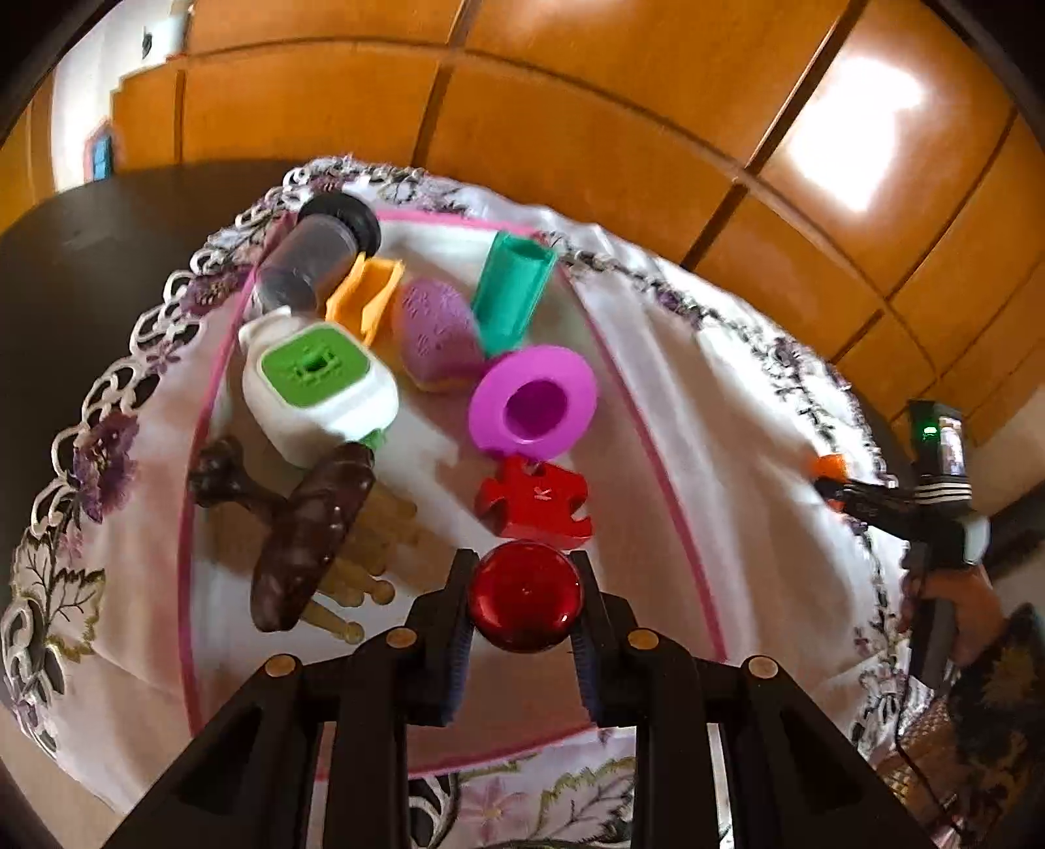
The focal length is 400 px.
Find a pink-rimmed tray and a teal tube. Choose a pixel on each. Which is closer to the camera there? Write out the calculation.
Pink-rimmed tray: pixel (655, 472), depth ~ 17.4 cm
Teal tube: pixel (513, 291), depth ~ 19.8 cm
Depths: 17.4 < 19.8
Closer to the camera: pink-rimmed tray
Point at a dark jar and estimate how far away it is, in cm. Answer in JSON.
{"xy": [313, 258], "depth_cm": 16.3}
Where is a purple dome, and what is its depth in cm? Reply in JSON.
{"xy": [435, 332], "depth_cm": 17.7}
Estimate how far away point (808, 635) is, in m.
0.194
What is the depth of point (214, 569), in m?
0.111
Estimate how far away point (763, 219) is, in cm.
40.0
